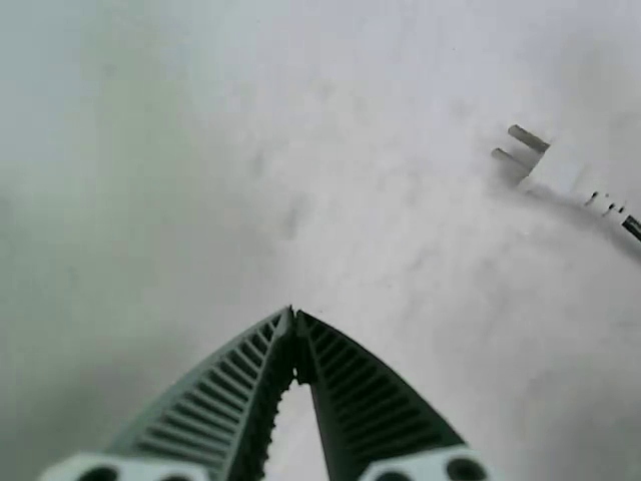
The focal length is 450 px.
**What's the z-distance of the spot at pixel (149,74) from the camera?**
166 mm.

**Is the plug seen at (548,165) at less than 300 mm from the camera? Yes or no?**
Yes.

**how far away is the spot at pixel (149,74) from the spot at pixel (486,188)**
127 mm.

